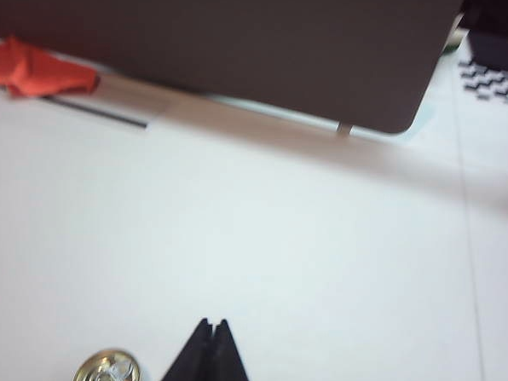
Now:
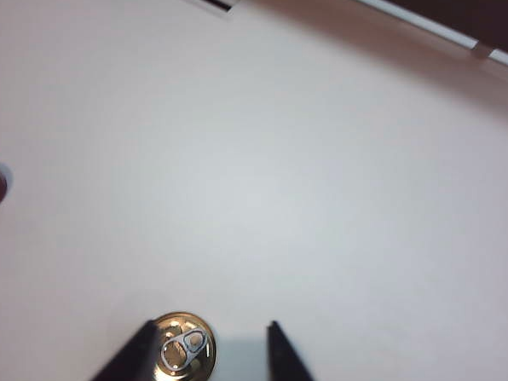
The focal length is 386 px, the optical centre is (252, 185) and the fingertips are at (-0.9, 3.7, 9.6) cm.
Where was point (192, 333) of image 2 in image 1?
[120, 364]
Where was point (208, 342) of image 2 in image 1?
[133, 369]
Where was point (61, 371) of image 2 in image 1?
out of view
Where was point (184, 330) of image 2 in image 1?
[113, 363]
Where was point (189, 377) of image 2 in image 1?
out of view
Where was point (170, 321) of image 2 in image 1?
[101, 359]
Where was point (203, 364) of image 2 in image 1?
out of view
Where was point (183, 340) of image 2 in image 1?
[112, 371]
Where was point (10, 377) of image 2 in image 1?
out of view
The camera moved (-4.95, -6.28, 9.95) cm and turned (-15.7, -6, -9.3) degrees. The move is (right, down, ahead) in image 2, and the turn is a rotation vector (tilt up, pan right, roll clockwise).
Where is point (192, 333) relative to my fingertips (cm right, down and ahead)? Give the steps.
Match in image 1: (120, 364)
Lens distortion: small
With the camera's turn undone = (120, 364) rotated by (15.7, 6, 9.3) degrees = (156, 227)
Parallax in y = 227 - 333 = -106 px
Pixels from centre = 227 - 185 = 42 px
Depth = (focal length * move down - pixels from centre * move ahead) / parallax = (386 * (-6.28) - 42 * 9.95) / (-106) = (-2424.08 - 417.9) / (-106) = -2841.98 / (-106) = 26.8 cm
Right of the camera = (x - centre x) * depth / focal length = (192 - 252) * 26.8 / 386 = -4.2 cm
Down from the camera = (y - centre y) * depth / focal length = (333 - 185) * 26.8 / 386 = 10.3 cm
From the fingertips = (right, down, depth) - fingertips = (-4.2, 10.3, 26.8) - (-0.9, 3.7, 9.6) = (-3.3, 6.6, 17.2) cm
Between the fingers? no
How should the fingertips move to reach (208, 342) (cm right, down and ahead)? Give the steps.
Match in image 1: (133, 369)
Lens distortion: small
With the camera's turn undone = (133, 369) rotated by (15.7, 6, 9.3) degrees = (166, 233)
Parallax in y = 233 - 342 = -109 px
Pixels from centre = 233 - 185 = 48 px
Depth = (focal length * move down - pixels from centre * move ahead) / parallax = (386 * (-6.28) - 48 * 9.95) / (-109) = (-2424.08 - 477.6) / (-109) = -2901.68 / (-109) = 26.6 cm
Right of the camera = (x - centre x) * depth / focal length = (208 - 252) * 26.6 / 386 = -3.0 cm
Down from the camera = (y - centre y) * depth / focal length = (342 - 185) * 26.6 / 386 = 10.8 cm
From the fingertips = (right, down, depth) - fingertips = (-3.0, 10.8, 26.6) - (-0.9, 3.7, 9.6) = (-2.1, 7.1, 17.0) cm
Between the fingers? no
